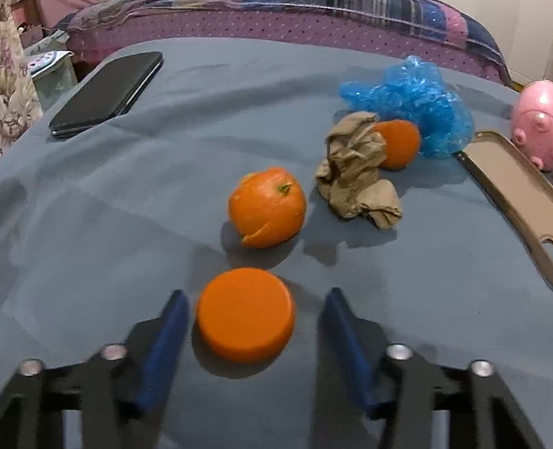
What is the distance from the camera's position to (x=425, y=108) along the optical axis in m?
0.171

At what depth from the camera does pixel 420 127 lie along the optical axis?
0.591ft

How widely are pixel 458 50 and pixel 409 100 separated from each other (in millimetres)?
988

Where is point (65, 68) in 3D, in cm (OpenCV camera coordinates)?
(-66.7, -50.2, 69.1)

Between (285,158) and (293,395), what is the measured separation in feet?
0.461

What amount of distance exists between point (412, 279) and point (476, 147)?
15.8 centimetres

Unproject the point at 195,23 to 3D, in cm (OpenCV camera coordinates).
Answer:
(-31.7, -82.0, 99.2)

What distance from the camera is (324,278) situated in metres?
0.136

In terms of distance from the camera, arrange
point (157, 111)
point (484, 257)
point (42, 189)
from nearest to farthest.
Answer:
1. point (484, 257)
2. point (42, 189)
3. point (157, 111)

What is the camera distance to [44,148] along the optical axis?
0.207 metres

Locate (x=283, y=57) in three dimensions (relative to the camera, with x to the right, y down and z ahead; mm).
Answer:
(10, -184, 297)

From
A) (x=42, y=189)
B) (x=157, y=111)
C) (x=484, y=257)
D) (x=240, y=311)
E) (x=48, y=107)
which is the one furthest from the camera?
(x=48, y=107)

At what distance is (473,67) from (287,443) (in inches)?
47.22

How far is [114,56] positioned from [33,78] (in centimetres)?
55.0

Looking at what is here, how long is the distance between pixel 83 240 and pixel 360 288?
0.149 meters

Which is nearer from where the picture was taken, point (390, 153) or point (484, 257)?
point (484, 257)

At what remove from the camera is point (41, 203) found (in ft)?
0.531

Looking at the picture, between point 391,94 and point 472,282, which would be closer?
point 472,282

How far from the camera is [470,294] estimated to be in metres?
0.127

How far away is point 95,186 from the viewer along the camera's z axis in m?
0.173

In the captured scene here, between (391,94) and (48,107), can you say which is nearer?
(391,94)

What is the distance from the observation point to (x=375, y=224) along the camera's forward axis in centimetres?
15.7

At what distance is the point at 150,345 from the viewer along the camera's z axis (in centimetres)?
8.0
